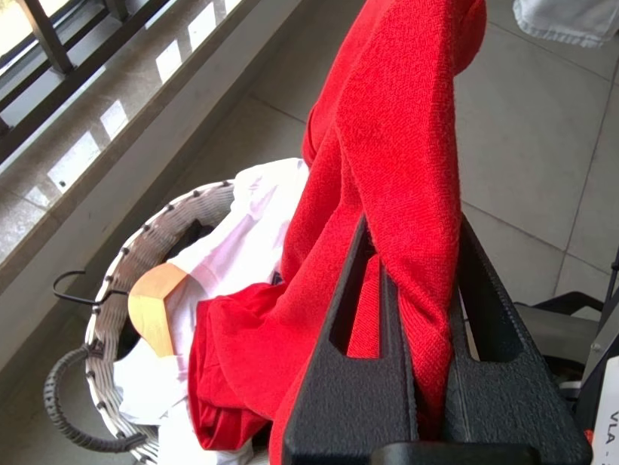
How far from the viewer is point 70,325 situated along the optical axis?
94.2 cm

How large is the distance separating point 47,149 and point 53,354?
0.38 meters

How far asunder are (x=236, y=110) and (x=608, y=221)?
0.94 metres

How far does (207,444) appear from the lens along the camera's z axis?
55.0 cm

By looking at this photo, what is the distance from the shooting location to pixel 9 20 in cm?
74.4

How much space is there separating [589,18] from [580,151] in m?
0.57

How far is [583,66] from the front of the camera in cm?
131.8

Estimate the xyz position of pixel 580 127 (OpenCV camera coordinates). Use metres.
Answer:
(0.724, -0.281, 1.228)

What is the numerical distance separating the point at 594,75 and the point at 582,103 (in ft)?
0.40

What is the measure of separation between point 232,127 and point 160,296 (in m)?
0.61

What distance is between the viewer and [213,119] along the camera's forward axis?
1.11m

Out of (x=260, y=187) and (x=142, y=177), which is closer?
(x=260, y=187)

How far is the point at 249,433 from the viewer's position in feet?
1.83

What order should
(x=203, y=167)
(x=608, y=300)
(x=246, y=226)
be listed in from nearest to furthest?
1. (x=608, y=300)
2. (x=246, y=226)
3. (x=203, y=167)

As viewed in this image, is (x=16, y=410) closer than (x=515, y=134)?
Yes

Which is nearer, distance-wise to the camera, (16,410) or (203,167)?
(16,410)

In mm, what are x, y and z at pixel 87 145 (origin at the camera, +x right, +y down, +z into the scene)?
(-334, -133, 786)

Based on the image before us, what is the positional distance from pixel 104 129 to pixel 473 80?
36.35 inches

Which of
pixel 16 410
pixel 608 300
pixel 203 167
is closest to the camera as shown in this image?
pixel 608 300

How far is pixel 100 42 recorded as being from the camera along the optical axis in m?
0.79

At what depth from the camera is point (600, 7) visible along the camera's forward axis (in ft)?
2.29

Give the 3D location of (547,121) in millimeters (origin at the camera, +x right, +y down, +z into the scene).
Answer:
(633, -296, 1230)

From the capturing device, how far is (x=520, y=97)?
4.117 feet
